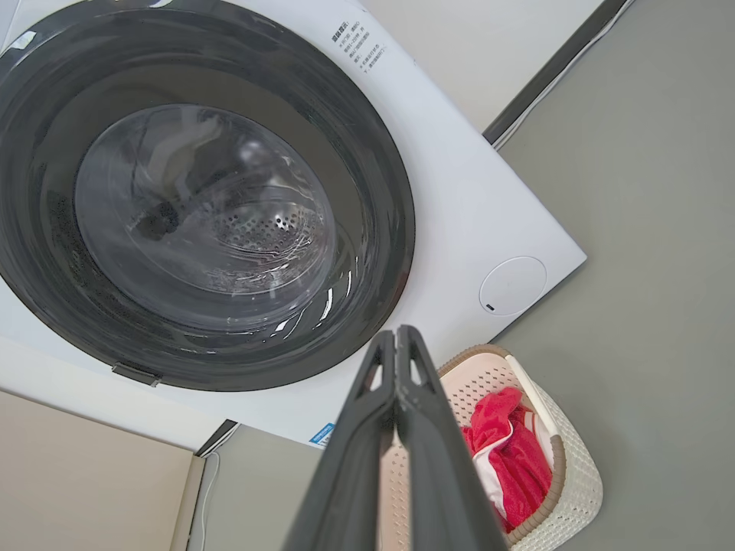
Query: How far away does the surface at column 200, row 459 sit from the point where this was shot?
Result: About 156.0 cm.
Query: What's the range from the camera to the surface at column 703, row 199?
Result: About 51.3 cm.
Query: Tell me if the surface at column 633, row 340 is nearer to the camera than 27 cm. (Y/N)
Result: N.
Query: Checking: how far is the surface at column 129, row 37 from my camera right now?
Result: About 37.7 cm.
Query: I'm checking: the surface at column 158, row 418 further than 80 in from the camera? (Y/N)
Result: N.
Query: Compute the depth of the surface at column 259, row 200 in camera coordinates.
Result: About 53.7 cm.
